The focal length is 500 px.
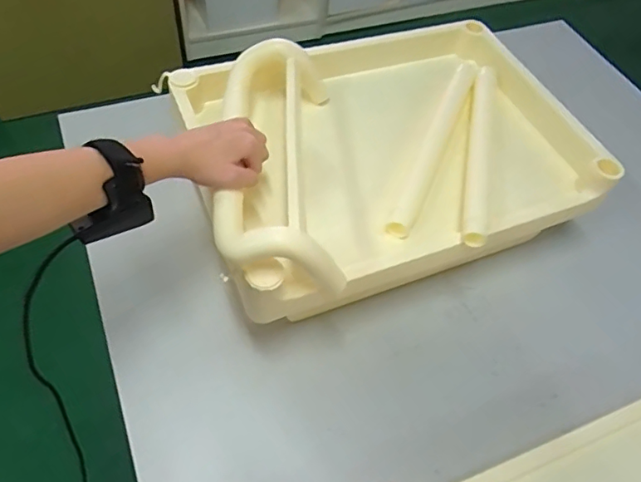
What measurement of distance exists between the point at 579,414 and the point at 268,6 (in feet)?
6.406

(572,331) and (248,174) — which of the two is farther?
(572,331)

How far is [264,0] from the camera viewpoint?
2.020 metres

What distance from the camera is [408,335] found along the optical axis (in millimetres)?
602

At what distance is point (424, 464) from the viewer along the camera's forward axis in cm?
53.0

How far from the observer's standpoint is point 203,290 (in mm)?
589

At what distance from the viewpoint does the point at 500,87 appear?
690 millimetres

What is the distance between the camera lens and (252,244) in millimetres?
441

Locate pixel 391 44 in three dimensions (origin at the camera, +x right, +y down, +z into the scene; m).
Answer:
(0.102, -0.283, 0.718)

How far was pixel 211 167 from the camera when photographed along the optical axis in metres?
0.466

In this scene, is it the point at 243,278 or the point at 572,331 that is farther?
the point at 572,331

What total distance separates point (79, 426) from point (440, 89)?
63.4 cm

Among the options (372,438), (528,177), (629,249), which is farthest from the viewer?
(629,249)

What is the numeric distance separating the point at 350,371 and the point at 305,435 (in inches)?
3.42

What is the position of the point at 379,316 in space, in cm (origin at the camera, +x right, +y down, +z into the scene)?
(7.3, 9.2, 60.9)

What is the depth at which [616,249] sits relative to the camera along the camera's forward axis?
0.701m

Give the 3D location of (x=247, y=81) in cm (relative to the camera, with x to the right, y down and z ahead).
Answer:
(-9.1, -19.7, 61.9)

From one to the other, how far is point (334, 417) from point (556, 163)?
42.2 centimetres

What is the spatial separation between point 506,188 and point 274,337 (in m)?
0.336

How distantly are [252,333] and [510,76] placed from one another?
0.487 meters

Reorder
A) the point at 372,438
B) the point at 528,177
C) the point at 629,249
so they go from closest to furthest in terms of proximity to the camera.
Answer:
the point at 372,438, the point at 528,177, the point at 629,249

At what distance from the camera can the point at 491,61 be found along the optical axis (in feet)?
2.310

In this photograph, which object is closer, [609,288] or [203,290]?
[203,290]
